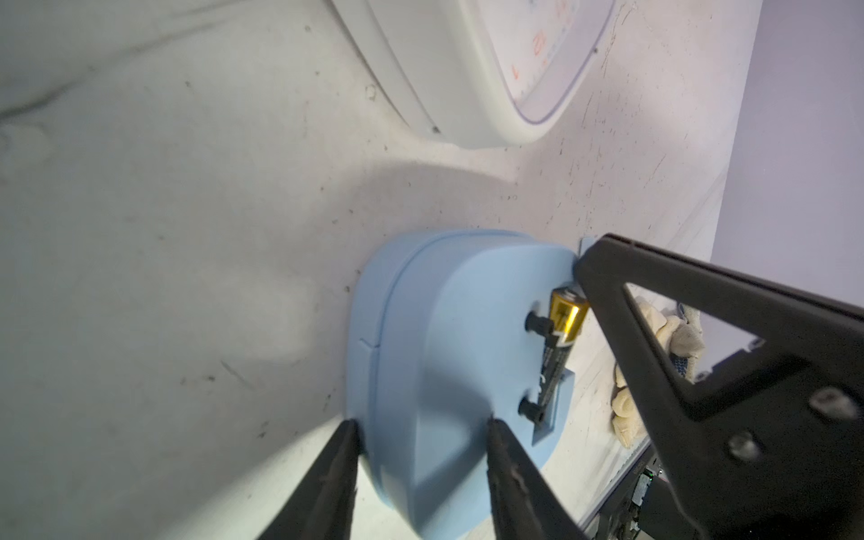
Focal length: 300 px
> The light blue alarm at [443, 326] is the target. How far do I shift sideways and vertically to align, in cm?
right 0.4 centimetres, up 4.2 centimetres
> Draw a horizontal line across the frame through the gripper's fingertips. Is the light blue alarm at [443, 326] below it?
no
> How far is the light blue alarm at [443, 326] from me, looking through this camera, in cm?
7.4 centimetres
